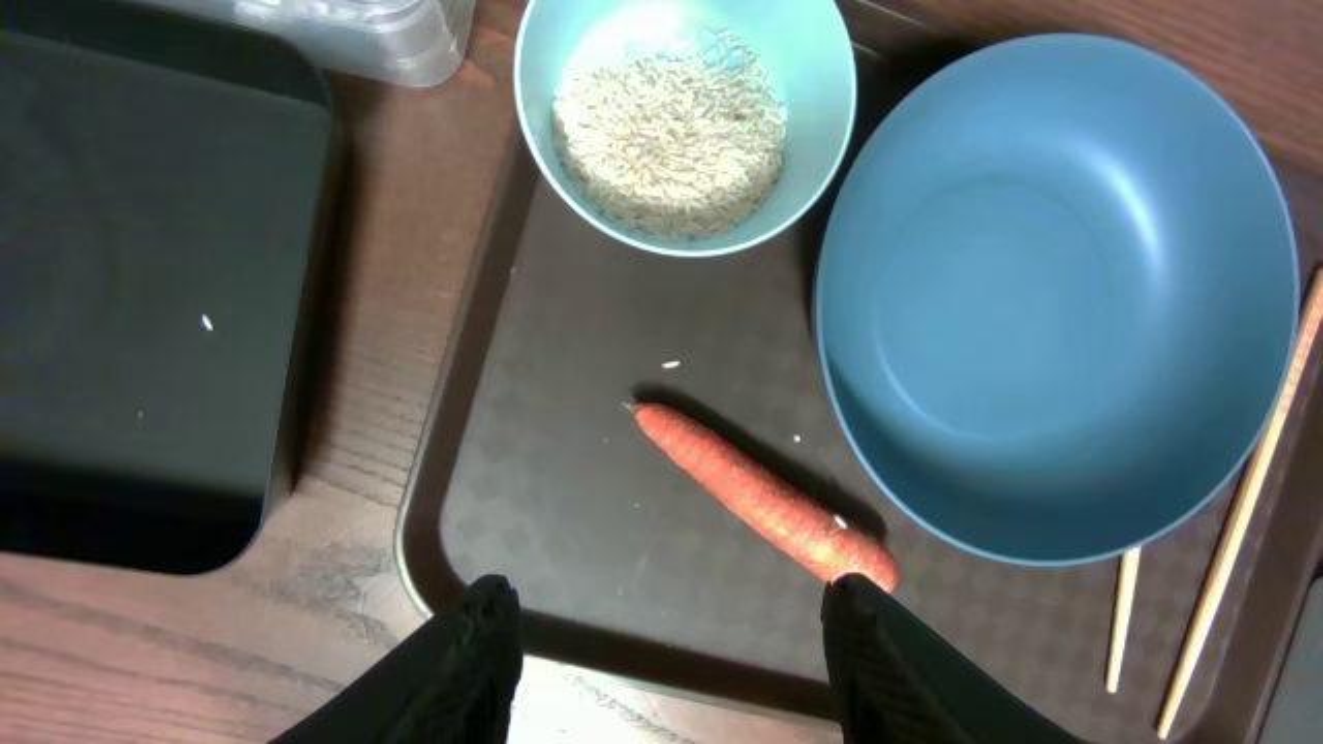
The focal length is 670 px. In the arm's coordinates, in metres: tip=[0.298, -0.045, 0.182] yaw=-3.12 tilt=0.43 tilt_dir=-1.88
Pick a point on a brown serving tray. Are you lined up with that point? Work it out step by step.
Brown serving tray: at (552, 505)
Spot straight below the gripper: (597, 432)
Gap right in the image ≈ -0.019 m
Gap up in the image ≈ -0.031 m
Image right, in the arm's axes = (cos(yaw), sin(yaw)) = (cos(-3.12), sin(-3.12)) = (-1.000, -0.022)
Image up, in the arm's axes = (-sin(yaw), cos(yaw)) = (0.022, -1.000)
Move = gap right × image right + gap up × image up = -0.019 × (-1.000, -0.022) + (-0.031) × (0.022, -1.000) = (0.018, 0.031) m
New position = tip + move = (0.298, -0.045) + (0.018, 0.031) = (0.316, -0.014) m
Length of the move = √(0.018² + 0.031²) = 0.036 m
Lined up (within 0.02 m)? 0.036 ≥ 0.02, so no
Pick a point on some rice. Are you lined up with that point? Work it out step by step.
Rice: at (668, 120)
Spot straight below the gripper: (597, 432)
Gap right in the image ≈ 0.026 m
Gap up in the image ≈ 0.123 m
Image right, in the arm's axes = (cos(yaw), sin(yaw)) = (cos(-3.12), sin(-3.12)) = (-1.000, -0.022)
Image up, in the arm's axes = (-sin(yaw), cos(yaw)) = (0.022, -1.000)
Move = gap right × image right + gap up × image up = 0.026 × (-1.000, -0.022) + 0.123 × (0.022, -1.000) = (-0.023, -0.124) m
New position = tip + move = (0.298, -0.045) + (-0.023, -0.124) = (0.275, -0.169) m
Length of the move = √((-0.023)² + (-0.124)²) = 0.126 m
Lined up (within 0.02 m)? 0.126 ≥ 0.02, so no
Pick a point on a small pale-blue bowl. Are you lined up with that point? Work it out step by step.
Small pale-blue bowl: at (567, 48)
Spot straight below the gripper: (597, 432)
Gap right in the image ≈ -0.013 m
Gap up in the image ≈ 0.148 m
Image right, in the arm's axes = (cos(yaw), sin(yaw)) = (cos(-3.12), sin(-3.12)) = (-1.000, -0.022)
Image up, in the arm's axes = (-sin(yaw), cos(yaw)) = (0.022, -1.000)
Move = gap right × image right + gap up × image up = -0.013 × (-1.000, -0.022) + 0.148 × (0.022, -1.000) = (0.016, -0.148) m
New position = tip + move = (0.298, -0.045) + (0.016, -0.148) = (0.314, -0.193) m
Length of the move = √(0.016² + (-0.148)²) = 0.149 m
Lined up (within 0.02 m)? 0.149 ≥ 0.02, so no
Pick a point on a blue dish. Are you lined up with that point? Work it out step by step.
Blue dish: at (1059, 275)
Spot straight below the gripper: (597, 432)
Gap right in the image ≈ 0.206 m
Gap up in the image ≈ 0.069 m
Image right, in the arm's axes = (cos(yaw), sin(yaw)) = (cos(-3.12), sin(-3.12)) = (-1.000, -0.022)
Image up, in the arm's axes = (-sin(yaw), cos(yaw)) = (0.022, -1.000)
Move = gap right × image right + gap up × image up = 0.206 × (-1.000, -0.022) + 0.069 × (0.022, -1.000) = (-0.204, -0.074) m
New position = tip + move = (0.298, -0.045) + (-0.204, -0.074) = (0.094, -0.119) m
Length of the move = √((-0.204)² + (-0.074)²) = 0.217 m
Lined up (within 0.02 m)? 0.217 ≥ 0.02, so no
